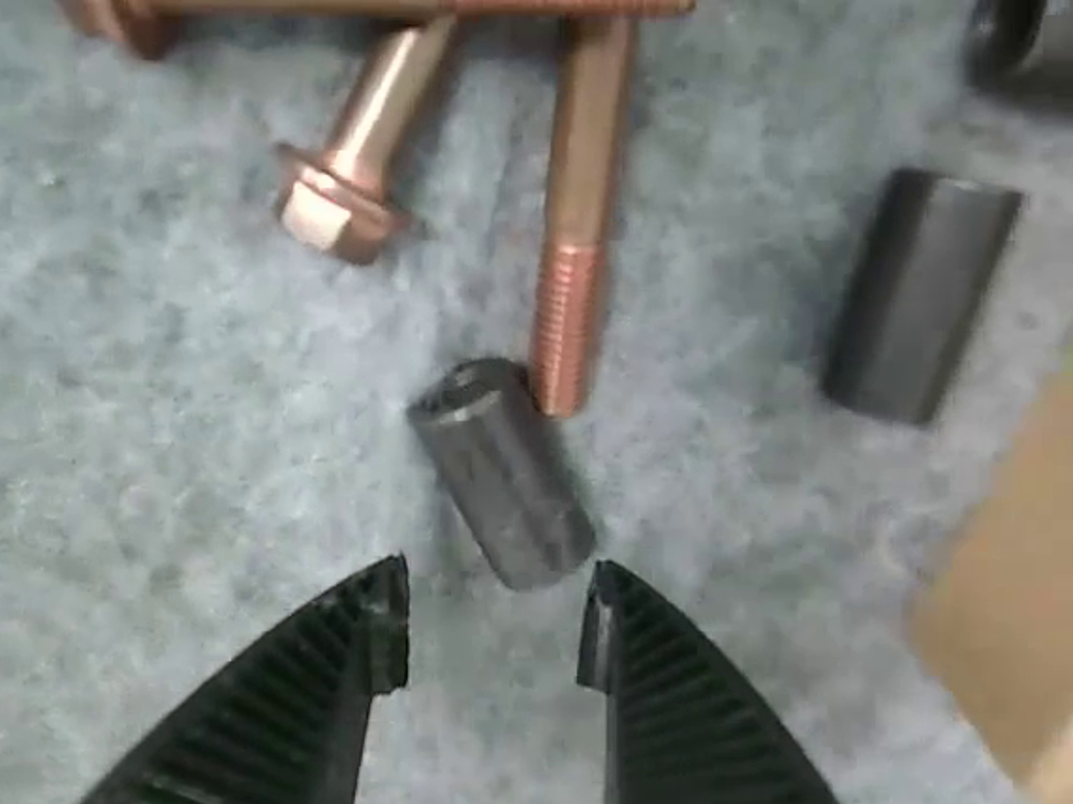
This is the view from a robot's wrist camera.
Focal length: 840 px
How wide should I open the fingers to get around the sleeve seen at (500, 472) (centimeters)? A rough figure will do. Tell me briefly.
The sleeve seen at (500, 472) measures 2 centimeters across.

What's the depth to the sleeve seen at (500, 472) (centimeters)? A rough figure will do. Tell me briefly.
The sleeve seen at (500, 472) lies at roughly 13 centimeters from the camera.

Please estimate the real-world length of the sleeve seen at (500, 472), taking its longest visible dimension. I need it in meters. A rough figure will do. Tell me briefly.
The longest measurement of the sleeve seen at (500, 472) is around 0.04 meters.

